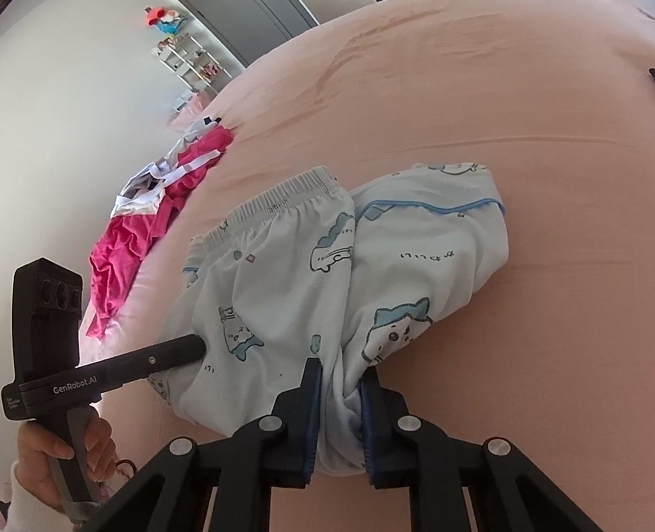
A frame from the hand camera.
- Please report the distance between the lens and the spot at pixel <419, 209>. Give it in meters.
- 0.135 m.
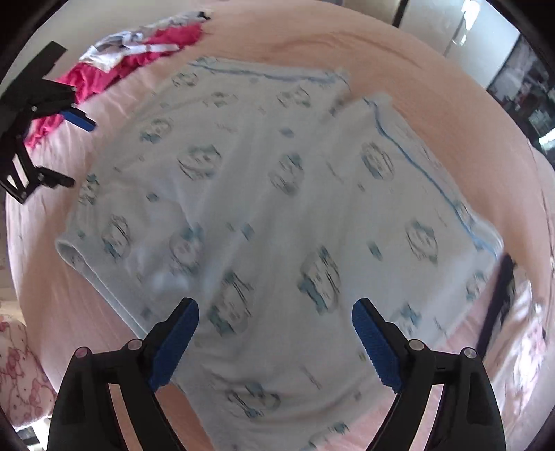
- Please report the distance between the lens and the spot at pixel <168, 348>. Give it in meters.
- 0.074 m.
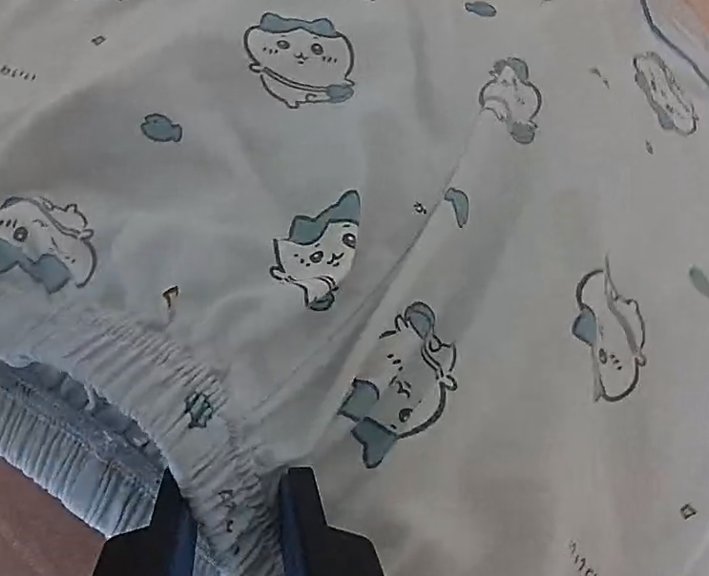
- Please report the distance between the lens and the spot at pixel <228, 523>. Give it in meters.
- 0.113 m.
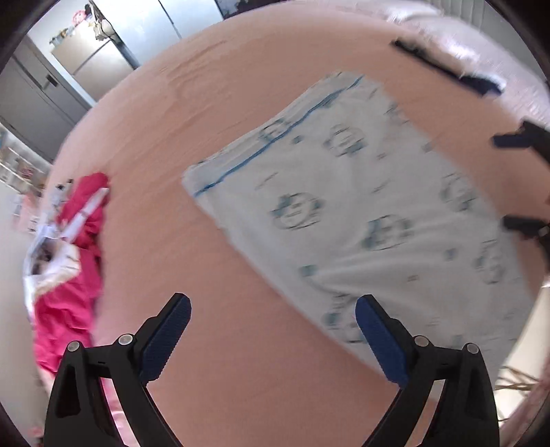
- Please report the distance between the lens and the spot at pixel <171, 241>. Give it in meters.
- 0.207 m.
